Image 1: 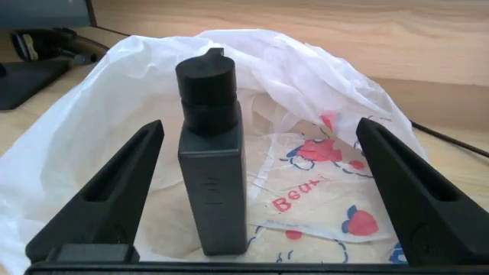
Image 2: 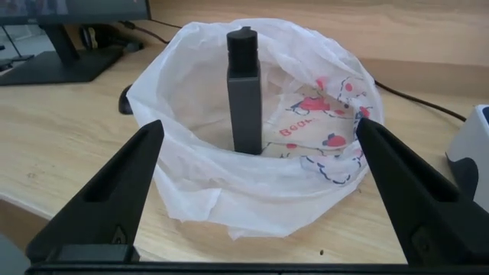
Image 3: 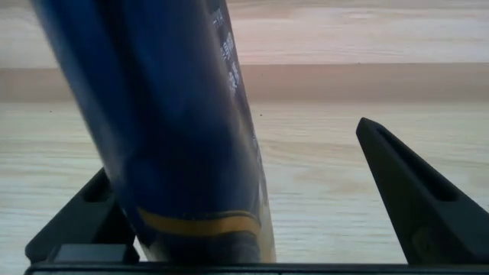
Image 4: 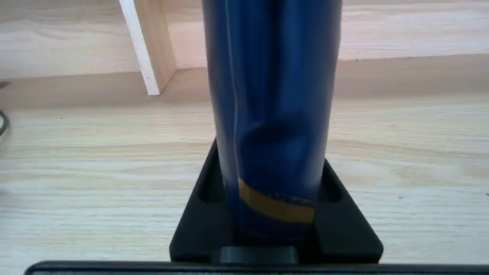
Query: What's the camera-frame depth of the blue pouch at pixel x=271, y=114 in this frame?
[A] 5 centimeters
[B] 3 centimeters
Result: [A]
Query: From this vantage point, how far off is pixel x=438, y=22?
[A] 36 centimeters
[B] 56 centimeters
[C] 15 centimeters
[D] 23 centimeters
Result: [A]
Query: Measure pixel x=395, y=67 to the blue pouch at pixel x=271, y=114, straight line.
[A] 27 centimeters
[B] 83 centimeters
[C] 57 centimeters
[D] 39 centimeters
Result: [D]
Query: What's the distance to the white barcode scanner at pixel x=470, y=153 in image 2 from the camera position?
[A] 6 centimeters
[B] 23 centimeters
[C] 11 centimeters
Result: [B]
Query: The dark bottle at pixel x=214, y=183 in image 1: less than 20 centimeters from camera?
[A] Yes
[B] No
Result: [A]
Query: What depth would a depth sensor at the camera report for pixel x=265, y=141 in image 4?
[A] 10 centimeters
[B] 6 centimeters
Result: [B]
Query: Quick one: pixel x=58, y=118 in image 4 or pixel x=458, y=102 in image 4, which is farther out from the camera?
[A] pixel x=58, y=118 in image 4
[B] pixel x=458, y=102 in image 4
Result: [A]
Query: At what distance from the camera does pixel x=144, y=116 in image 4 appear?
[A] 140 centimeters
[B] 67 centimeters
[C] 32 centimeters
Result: [C]
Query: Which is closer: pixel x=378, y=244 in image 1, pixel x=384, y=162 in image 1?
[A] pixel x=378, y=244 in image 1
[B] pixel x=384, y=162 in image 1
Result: [B]
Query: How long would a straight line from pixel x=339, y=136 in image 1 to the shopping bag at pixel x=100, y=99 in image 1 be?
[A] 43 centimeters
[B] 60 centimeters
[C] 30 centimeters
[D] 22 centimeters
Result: [D]
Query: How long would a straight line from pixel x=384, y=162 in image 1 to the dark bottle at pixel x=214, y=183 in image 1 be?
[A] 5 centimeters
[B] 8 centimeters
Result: [B]
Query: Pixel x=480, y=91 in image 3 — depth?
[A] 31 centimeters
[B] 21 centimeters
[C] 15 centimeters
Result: [A]
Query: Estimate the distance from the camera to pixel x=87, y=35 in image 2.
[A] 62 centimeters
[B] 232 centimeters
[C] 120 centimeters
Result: [A]
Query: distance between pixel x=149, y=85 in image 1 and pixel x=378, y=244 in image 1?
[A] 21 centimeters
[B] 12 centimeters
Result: [A]
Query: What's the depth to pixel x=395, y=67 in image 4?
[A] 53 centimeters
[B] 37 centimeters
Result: [B]
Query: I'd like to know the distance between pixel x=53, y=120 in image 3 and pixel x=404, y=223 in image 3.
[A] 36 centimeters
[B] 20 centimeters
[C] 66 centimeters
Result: [A]
